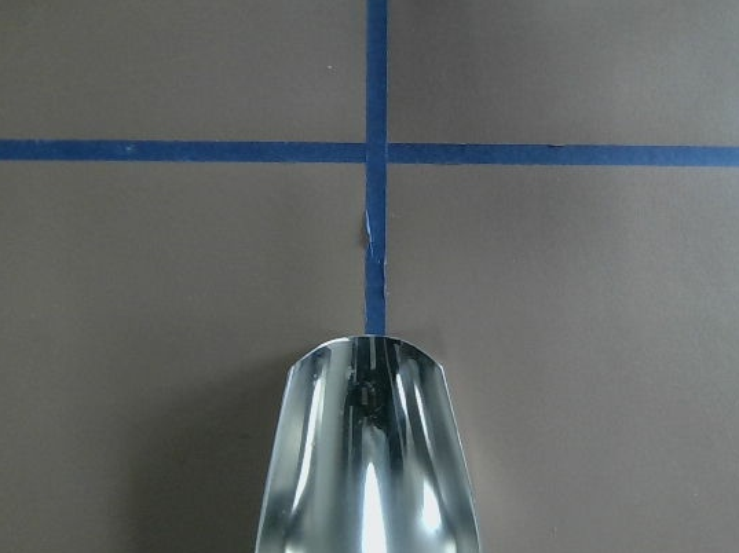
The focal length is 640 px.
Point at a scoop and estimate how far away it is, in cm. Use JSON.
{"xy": [368, 539], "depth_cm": 28.3}
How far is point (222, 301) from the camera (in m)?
0.308
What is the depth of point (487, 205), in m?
0.313
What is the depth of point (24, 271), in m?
0.303
